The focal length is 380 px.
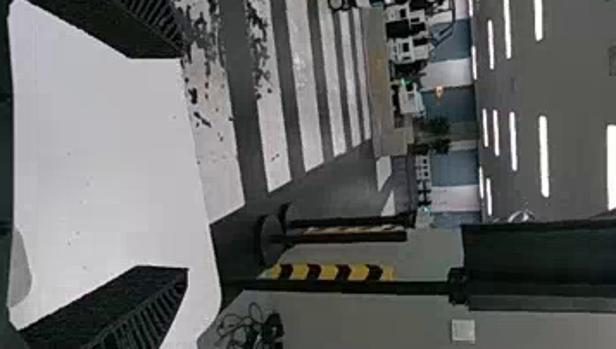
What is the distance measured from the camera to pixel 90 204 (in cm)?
40.7

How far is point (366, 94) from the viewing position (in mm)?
6048

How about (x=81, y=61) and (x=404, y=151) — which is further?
(x=404, y=151)

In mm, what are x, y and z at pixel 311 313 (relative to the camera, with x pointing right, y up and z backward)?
(25, -874, -2392)

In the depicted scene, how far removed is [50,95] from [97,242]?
15.7cm

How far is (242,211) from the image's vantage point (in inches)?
86.12

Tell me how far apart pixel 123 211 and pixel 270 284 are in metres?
1.19

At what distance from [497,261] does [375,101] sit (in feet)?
18.34

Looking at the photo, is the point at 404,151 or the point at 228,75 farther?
the point at 404,151

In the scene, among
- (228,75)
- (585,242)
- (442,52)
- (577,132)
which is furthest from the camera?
(442,52)

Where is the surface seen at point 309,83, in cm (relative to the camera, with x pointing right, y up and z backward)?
(1.9, 83.7, -343.0)

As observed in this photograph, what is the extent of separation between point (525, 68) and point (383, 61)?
8.439 ft

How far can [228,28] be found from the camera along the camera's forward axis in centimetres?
214.5

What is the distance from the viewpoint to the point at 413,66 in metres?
9.81

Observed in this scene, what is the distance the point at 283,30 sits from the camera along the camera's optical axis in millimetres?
2902

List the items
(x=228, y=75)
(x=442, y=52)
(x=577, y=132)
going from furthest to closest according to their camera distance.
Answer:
1. (x=442, y=52)
2. (x=577, y=132)
3. (x=228, y=75)

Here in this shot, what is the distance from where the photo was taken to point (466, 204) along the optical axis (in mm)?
13492

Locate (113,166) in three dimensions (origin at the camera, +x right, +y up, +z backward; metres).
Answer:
(-0.221, 0.009, -0.436)

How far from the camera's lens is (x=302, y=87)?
3.26 m

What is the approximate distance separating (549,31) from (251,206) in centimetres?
501.5

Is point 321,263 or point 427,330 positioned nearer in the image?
point 427,330

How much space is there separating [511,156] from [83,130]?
8993mm

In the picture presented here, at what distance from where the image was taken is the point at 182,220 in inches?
21.38
